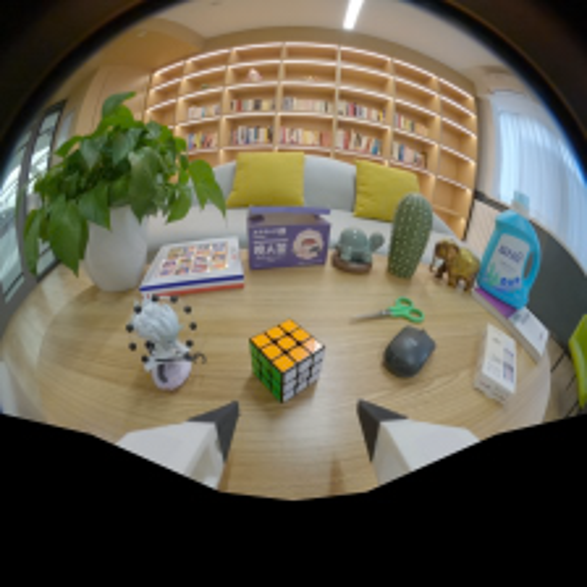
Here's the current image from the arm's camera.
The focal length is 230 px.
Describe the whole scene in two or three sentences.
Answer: A two-jawed gripper faces a wooden table holding a puzzle cube, a figurine, a computer mouse, scissors, a leafy plant and various boxes and ornaments. Behind the table is a pale sofa with yellow-green cushions. A large lit bookcase fills the back wall.
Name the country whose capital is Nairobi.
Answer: Nairobi is the capital of Kenya.
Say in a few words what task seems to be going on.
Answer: Possibly reaching for a tabletop object
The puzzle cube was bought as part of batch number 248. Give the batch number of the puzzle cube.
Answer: The puzzle cube's batch number is 248.
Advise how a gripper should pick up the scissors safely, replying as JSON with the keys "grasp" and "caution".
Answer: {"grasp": "Close the jaws gently around the green handles and lift slowly.", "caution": "Keep the blades closed and pointed away from people and nearby objects."}
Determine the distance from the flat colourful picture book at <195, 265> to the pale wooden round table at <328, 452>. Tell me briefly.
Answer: Estimated: 14.3 in.
